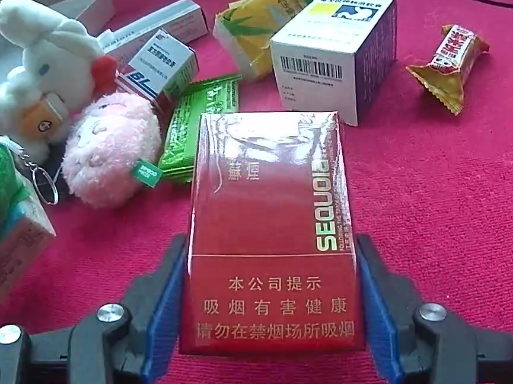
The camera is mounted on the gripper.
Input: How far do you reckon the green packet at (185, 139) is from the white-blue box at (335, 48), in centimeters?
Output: 9.8cm
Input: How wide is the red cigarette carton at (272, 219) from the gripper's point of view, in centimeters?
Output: 5.1cm
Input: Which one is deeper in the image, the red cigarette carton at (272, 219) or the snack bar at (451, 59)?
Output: the snack bar
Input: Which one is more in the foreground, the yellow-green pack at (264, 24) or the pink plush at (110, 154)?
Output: the pink plush
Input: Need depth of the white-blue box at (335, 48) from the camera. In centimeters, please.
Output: 17.9cm
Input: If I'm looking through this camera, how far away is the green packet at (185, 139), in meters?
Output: 0.207m
